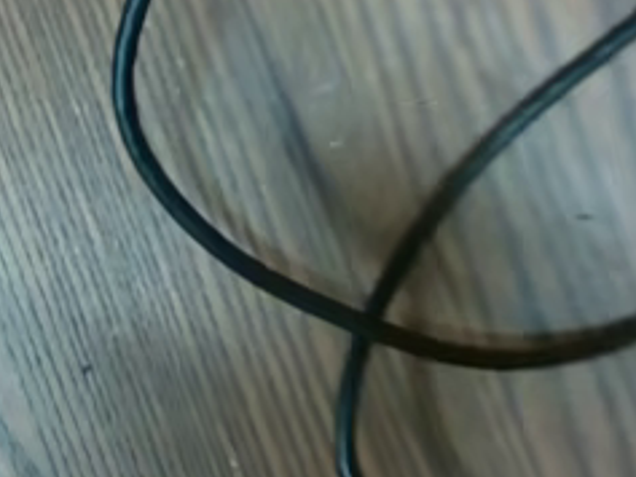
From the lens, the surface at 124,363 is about 20.9 cm away.
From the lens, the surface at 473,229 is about 20.3 cm away.
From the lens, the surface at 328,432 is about 20.8 cm away.
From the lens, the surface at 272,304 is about 20.7 cm away.
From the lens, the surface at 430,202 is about 20.3 cm away.
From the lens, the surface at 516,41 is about 20.0 cm away.
